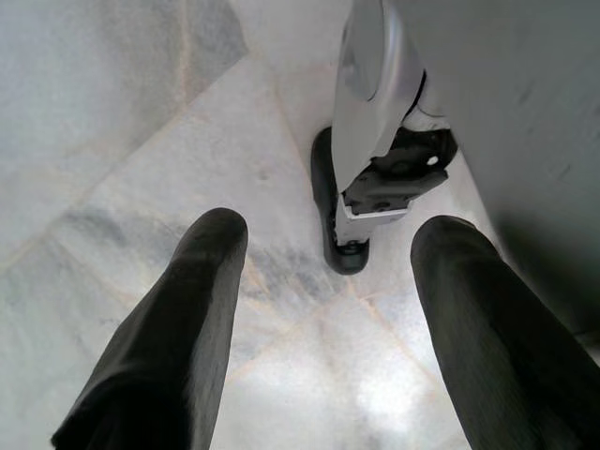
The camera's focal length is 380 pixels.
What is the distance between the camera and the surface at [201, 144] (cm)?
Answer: Its depth is about 51 cm.
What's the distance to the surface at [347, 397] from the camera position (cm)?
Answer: Maybe 58 cm.
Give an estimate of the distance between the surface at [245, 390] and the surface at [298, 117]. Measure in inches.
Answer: 16 in or so.
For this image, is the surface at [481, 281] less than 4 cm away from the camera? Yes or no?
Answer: no
